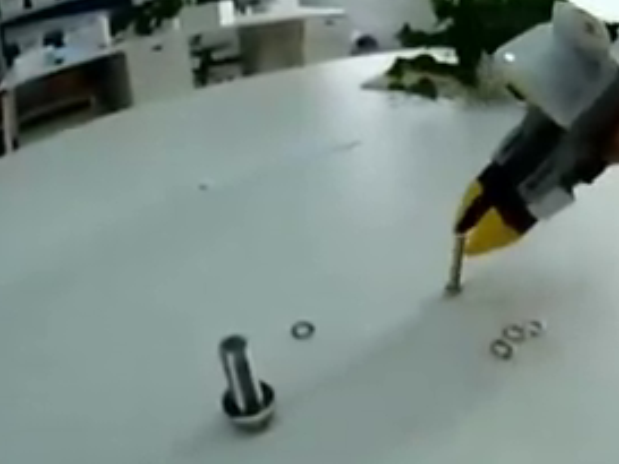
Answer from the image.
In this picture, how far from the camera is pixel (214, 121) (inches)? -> 35.7 inches
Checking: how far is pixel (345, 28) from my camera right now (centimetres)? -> 291.7 centimetres
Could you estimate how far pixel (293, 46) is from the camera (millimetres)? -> 3031 millimetres
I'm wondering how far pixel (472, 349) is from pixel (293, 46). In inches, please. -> 118.3 inches
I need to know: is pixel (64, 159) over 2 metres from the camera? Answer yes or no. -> No
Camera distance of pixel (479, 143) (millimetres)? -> 733 millimetres
